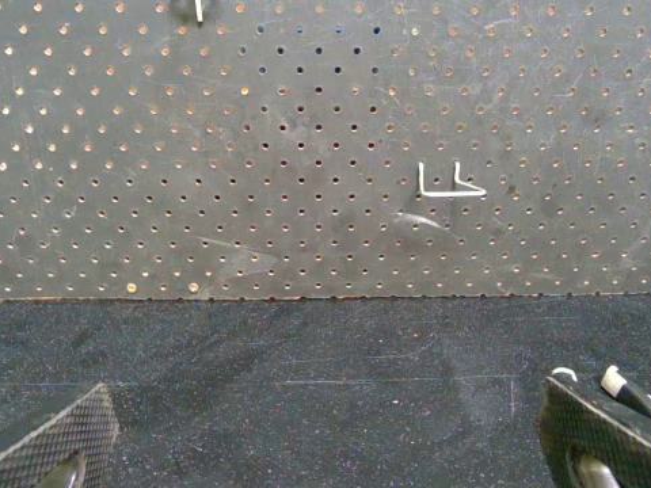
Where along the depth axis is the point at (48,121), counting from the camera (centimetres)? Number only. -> 30.8
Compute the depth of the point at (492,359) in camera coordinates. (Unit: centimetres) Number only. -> 31.9
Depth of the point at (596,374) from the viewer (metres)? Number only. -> 0.309
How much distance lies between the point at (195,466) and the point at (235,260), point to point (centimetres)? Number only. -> 16.0
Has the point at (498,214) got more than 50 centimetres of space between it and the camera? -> No.
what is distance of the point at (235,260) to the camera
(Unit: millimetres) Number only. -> 359
